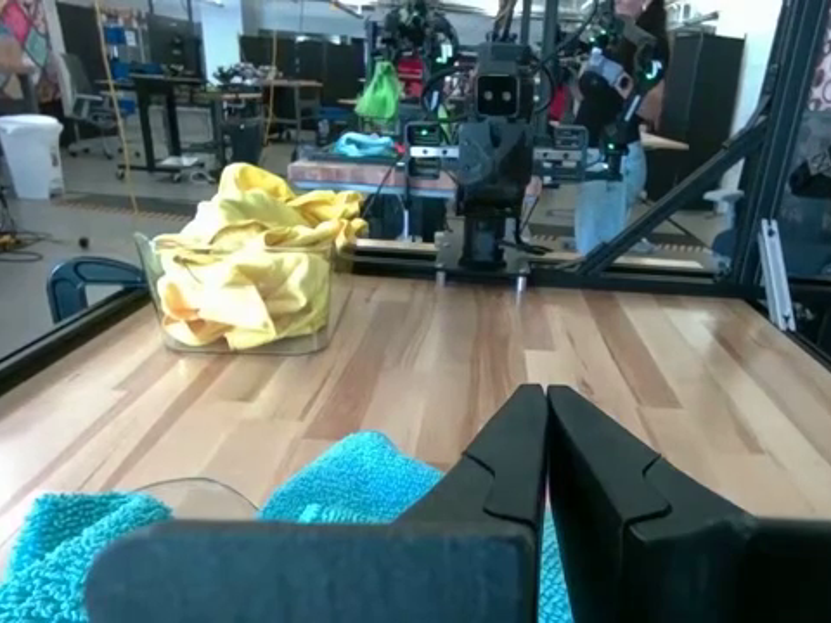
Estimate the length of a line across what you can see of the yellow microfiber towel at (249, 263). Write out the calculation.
Physical span ≈ 15.7 cm
Opposite edges: (157, 239), (329, 284)
Apparent span = √((329 - 157)² + (284 - 239)²) = 178 px
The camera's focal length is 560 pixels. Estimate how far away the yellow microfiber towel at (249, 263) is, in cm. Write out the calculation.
Depth = focal length × physical span / apparent span = 560 × 15.7 / 178 = 49.4 cm
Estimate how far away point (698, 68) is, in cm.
320.9
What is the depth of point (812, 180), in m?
0.714
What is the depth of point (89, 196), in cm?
427.1
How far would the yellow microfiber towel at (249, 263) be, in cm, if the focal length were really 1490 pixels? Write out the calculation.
Depth = focal length × physical span / apparent span = 1490 × 15.7 / 178 = 131.4 cm
